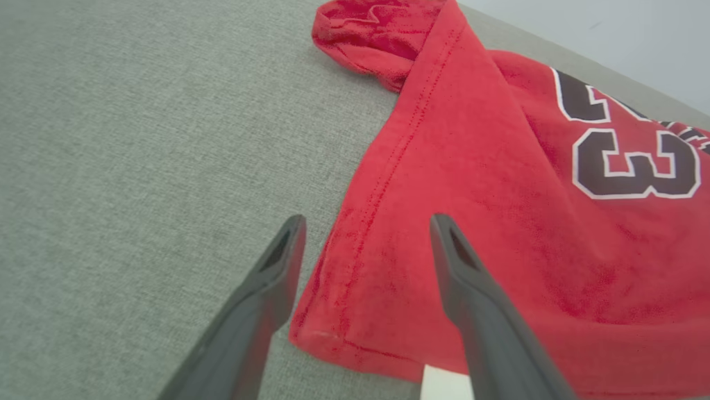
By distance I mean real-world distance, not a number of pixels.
direct distance pixel <473, 180>–pixel <577, 234> - 2 inches
pixel <652, 57> observed depth - 20 inches
pixel <473, 180> depth from viewpoint - 7 inches
